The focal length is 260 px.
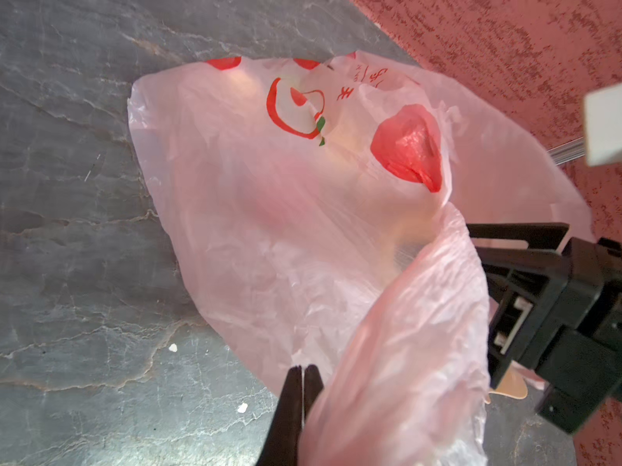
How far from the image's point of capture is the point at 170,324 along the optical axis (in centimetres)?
21.7

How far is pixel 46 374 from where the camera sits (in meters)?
0.173

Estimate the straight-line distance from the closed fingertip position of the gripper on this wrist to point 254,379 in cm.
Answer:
17.5

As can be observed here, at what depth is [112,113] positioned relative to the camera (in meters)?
0.228

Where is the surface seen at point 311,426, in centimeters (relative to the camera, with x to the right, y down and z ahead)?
(0.0, 4.6, 6.8)

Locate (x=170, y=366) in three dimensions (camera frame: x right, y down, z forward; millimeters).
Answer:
(-115, 102, 211)

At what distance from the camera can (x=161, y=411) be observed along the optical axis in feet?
0.662

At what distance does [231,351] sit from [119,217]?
0.475 ft

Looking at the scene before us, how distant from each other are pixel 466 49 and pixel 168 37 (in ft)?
1.850

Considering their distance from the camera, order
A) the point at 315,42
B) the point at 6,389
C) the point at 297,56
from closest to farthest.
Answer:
the point at 6,389, the point at 297,56, the point at 315,42

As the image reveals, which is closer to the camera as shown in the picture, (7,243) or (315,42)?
(7,243)

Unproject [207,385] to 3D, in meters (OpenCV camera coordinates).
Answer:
(-0.089, 0.122, 0.222)

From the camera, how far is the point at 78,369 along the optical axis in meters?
0.182

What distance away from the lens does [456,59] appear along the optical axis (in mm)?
563

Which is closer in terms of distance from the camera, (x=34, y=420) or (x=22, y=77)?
(x=34, y=420)

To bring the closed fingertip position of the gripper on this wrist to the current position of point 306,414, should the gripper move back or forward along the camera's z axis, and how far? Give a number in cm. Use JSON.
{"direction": "back", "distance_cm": 2.2}

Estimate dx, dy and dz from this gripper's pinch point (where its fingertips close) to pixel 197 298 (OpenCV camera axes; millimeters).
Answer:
(-95, 2, 131)

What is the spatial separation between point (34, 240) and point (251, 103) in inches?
7.68

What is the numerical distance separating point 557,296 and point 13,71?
1.227ft

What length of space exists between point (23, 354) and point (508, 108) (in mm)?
906

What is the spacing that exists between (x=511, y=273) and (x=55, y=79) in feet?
1.139

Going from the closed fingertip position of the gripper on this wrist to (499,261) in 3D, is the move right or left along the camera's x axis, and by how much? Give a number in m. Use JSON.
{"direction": "right", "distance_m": 0.094}

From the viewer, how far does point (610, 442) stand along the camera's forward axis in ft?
1.799

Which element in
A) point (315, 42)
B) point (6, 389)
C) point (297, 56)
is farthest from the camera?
point (315, 42)

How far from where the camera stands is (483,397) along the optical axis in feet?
0.262

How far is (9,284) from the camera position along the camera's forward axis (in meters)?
0.172
